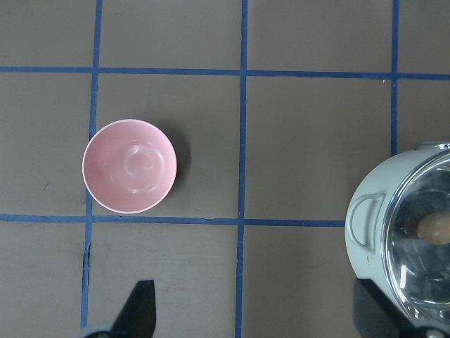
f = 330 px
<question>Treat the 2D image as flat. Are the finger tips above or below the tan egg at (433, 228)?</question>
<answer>Below</answer>
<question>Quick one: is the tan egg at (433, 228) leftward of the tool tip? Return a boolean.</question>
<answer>False</answer>
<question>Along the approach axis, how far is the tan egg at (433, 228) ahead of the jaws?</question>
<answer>27.1 centimeters</answer>
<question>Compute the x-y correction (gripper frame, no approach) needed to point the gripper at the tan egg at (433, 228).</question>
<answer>Right 26.5 centimeters, then down 5.0 centimeters</answer>
